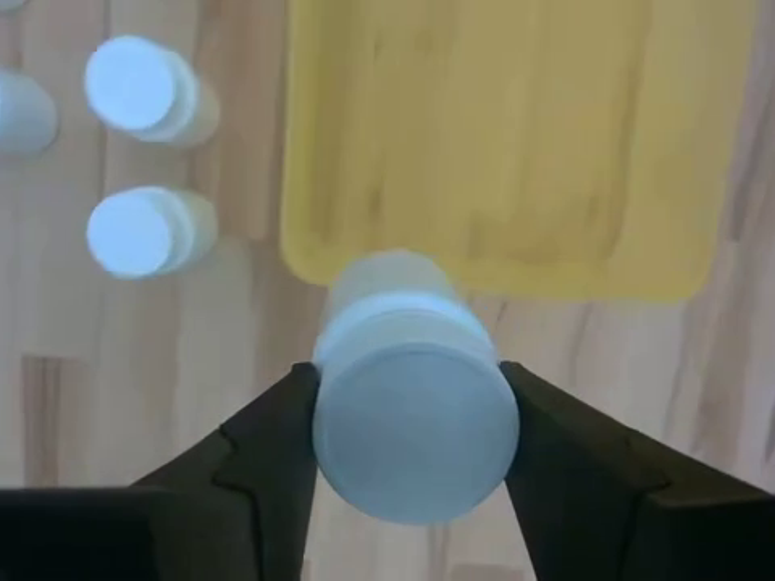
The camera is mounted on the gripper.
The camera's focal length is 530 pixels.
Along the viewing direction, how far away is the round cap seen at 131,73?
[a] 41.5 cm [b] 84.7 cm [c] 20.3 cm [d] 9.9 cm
c
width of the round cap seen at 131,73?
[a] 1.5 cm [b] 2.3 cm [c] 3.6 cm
c
